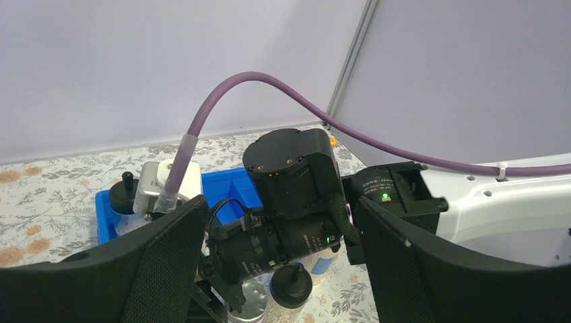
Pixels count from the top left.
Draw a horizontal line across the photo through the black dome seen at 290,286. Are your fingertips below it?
no
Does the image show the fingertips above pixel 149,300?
yes
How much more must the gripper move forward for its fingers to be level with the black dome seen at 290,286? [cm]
5.4
